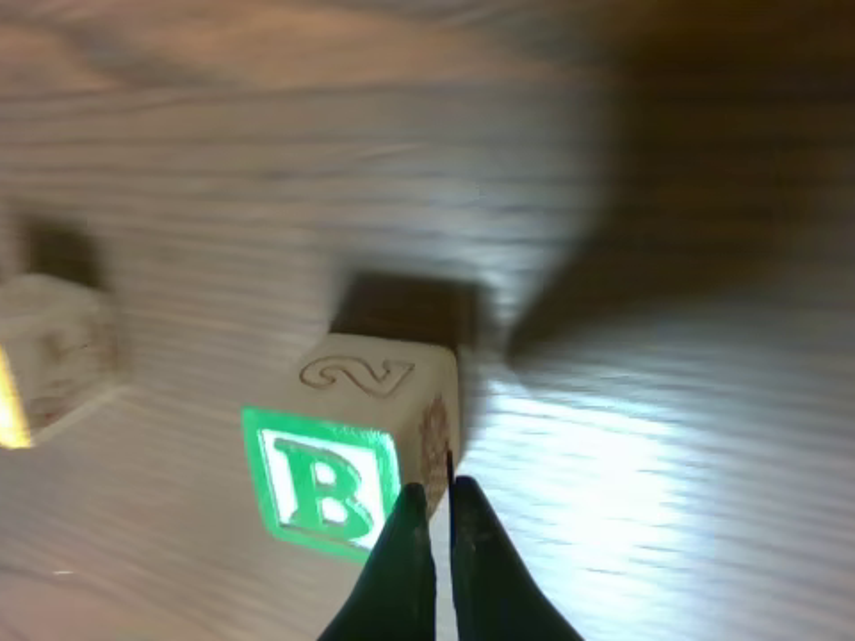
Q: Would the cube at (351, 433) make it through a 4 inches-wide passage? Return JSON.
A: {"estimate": true}
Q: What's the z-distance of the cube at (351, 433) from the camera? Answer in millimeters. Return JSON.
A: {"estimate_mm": 95}
